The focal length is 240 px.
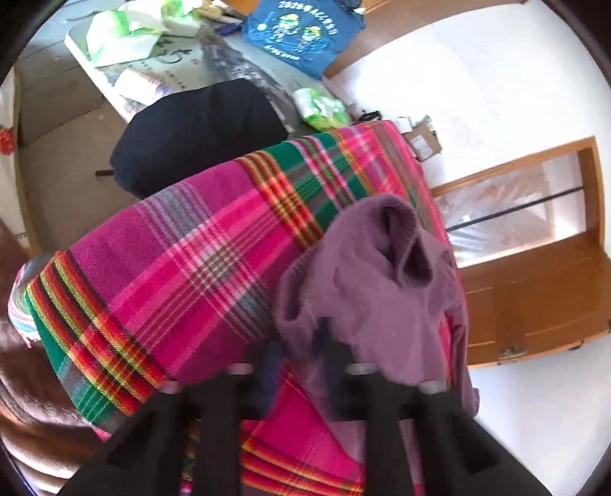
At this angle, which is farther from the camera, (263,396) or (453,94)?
(453,94)

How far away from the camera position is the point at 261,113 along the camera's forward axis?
28.5 cm

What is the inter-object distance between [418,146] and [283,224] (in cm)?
128.1

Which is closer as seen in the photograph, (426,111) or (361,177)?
(361,177)

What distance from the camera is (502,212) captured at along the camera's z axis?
131.2cm

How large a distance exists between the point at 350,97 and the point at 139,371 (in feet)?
5.198

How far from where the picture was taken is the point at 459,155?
3.552 ft

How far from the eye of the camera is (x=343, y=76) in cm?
111.2

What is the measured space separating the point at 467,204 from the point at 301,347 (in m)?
1.886

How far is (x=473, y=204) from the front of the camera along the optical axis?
4.668 feet

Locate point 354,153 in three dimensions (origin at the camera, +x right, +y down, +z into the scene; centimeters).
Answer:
(6.2, -13.5, 26.6)

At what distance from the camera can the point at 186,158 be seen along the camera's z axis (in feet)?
0.719

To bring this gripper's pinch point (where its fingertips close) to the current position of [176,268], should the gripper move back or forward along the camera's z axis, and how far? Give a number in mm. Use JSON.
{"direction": "back", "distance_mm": 32}

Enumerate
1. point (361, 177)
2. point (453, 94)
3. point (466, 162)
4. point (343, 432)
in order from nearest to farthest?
point (343, 432) → point (361, 177) → point (453, 94) → point (466, 162)

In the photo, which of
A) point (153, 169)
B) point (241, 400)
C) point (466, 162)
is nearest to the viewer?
point (241, 400)

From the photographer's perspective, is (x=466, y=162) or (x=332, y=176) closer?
(x=332, y=176)

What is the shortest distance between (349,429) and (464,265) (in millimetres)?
2115

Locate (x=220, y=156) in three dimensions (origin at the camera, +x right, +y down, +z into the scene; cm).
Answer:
(-10.1, -12.6, 24.8)

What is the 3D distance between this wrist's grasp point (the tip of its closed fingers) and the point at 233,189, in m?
0.089

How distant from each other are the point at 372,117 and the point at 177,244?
1430mm

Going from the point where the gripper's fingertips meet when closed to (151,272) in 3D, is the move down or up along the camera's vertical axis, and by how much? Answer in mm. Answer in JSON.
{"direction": "up", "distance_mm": 30}

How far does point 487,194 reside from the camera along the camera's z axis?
1311 mm

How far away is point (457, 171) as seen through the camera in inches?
45.28

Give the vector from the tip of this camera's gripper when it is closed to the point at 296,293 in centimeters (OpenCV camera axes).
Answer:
(-0.5, -1.6, 0.7)

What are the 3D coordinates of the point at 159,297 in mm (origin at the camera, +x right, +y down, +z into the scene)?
(-65, 15, 90)

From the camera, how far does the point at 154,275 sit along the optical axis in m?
0.091

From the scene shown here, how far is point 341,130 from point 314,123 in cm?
19.7
